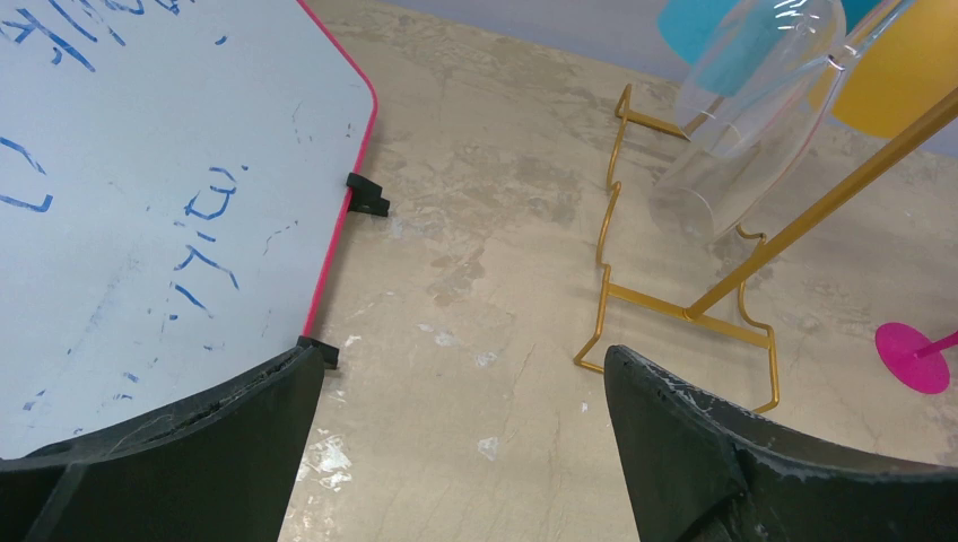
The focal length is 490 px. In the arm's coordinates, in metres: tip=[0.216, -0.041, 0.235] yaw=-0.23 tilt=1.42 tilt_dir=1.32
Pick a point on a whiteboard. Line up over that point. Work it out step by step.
Whiteboard: pixel (188, 107)
Going straight down, the gripper lands at: (415, 490)
Offset right in the picture ≈ -0.165 m
Offset up in the picture ≈ 0.189 m
Picture right, in the arm's axes = (cos(yaw), sin(yaw)) = (cos(-0.23), sin(-0.23)) = (0.974, -0.228)
Picture up, in the arm's axes = (-sin(yaw), cos(yaw)) = (0.228, 0.974)
Move = offset right × picture right + offset up × picture up = -0.165 × (0.974, -0.228) + 0.189 × (0.228, 0.974) = (-0.118, 0.222) m
Target = tip + move = (0.216, -0.041) + (-0.118, 0.222) = (0.098, 0.181) m
Length of the move = √((-0.118)² + 0.222²) = 0.251 m
Lined up to begin with (within 0.02 m)? 0.251 ≥ 0.02, so no
